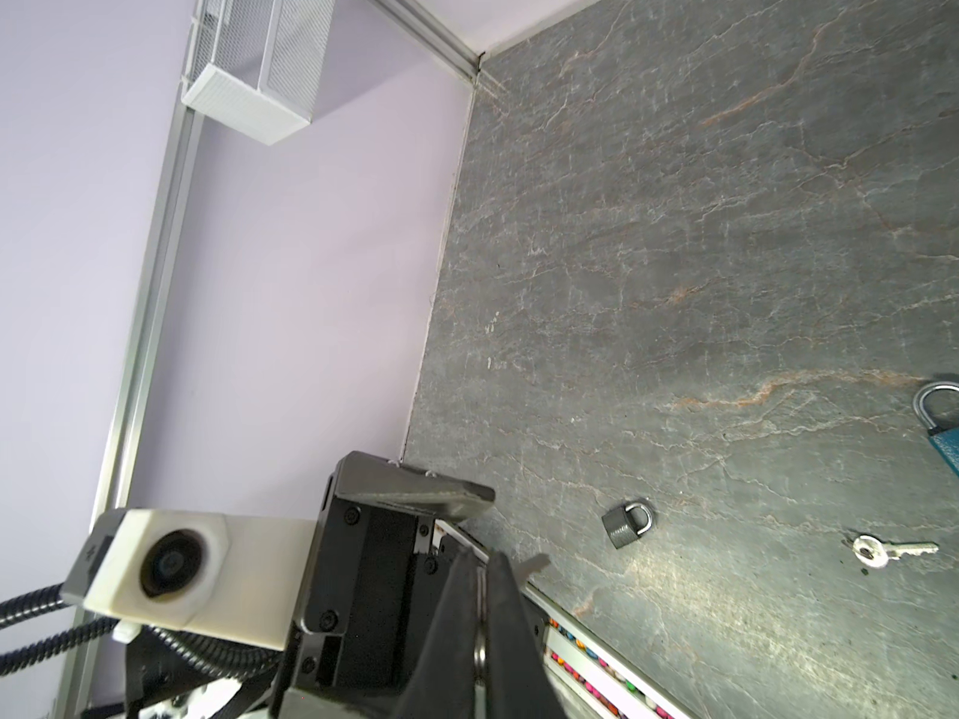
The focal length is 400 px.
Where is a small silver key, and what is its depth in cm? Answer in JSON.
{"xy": [877, 552], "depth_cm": 28.4}
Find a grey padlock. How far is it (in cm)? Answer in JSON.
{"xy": [618, 520], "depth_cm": 41.3}
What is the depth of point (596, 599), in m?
0.43
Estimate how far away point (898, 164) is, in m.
0.30
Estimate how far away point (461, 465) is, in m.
0.61
